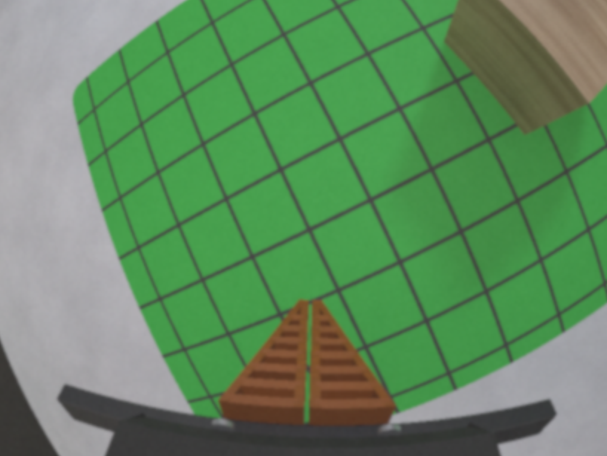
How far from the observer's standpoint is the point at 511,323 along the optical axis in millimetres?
132

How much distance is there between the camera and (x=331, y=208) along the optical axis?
14.6 centimetres

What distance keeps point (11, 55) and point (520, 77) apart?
33.6 centimetres

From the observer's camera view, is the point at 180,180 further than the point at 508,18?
Yes

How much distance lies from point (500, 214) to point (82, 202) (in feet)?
0.70

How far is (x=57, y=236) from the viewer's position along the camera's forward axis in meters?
0.18

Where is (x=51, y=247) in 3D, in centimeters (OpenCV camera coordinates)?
(-15.9, 1.6, 18.5)

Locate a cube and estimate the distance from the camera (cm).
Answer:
[545,24], 7.4 cm

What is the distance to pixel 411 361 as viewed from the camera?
143 mm

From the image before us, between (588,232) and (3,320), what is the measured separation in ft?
1.25

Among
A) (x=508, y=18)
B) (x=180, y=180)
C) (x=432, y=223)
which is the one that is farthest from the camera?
(x=180, y=180)

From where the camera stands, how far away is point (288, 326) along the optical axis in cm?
9.6

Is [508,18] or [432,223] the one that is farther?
[432,223]

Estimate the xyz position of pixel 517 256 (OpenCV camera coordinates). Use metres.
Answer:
(0.089, 0.014, 0.130)

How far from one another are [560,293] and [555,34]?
0.11 meters

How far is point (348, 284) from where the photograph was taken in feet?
0.48

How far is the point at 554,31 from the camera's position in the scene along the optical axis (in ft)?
0.24

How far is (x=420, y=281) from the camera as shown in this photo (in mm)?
140
